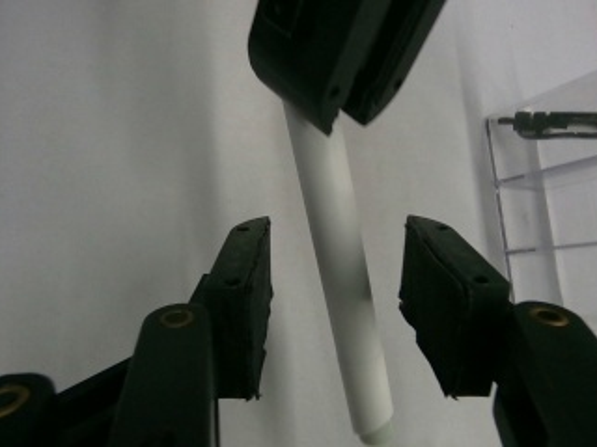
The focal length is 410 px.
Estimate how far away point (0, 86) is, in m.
0.11
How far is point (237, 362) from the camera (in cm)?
7.1
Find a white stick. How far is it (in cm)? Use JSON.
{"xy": [319, 151], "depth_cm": 9.3}
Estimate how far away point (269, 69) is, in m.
0.08
